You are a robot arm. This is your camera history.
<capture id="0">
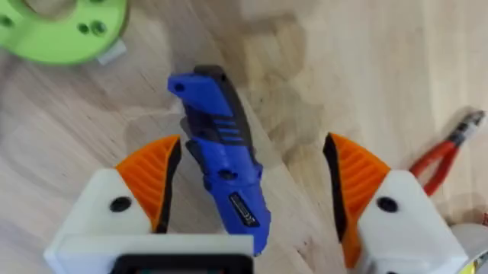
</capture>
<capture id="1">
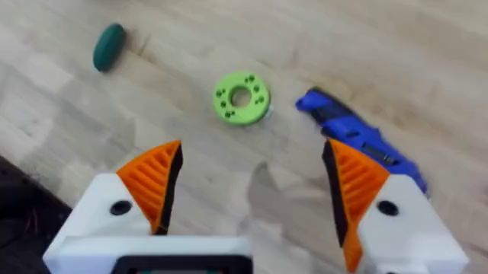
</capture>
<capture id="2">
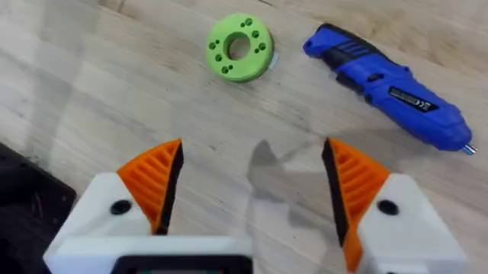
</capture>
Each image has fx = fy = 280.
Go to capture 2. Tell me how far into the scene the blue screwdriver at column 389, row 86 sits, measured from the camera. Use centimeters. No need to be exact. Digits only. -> 30
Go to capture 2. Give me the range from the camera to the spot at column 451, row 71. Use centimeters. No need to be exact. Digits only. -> 32
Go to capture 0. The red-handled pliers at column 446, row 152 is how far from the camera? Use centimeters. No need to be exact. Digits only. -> 36
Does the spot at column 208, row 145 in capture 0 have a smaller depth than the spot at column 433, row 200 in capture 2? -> yes
